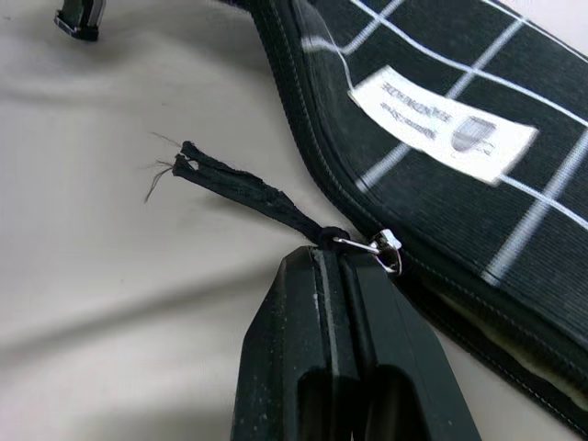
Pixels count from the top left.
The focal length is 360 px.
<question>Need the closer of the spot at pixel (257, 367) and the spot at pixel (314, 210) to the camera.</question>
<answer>The spot at pixel (257, 367).</answer>
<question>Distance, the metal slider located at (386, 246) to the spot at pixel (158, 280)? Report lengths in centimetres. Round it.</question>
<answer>6 cm.</answer>
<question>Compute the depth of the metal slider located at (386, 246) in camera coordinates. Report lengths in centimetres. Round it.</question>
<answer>9 cm.</answer>
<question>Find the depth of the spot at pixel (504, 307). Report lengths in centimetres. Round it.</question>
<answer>8 cm.</answer>
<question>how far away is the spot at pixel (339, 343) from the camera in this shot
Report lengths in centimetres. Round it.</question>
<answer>6 cm.</answer>
